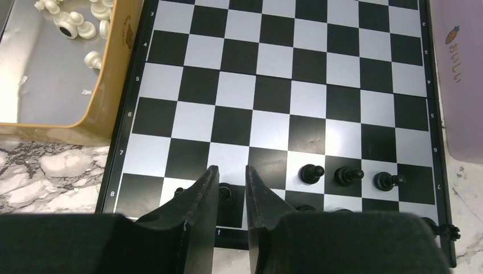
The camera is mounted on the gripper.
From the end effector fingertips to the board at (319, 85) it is 12.1 centimeters.
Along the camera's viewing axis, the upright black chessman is 18.8 centimeters out.
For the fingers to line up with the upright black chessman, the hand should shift 0.6 centimeters to the left.
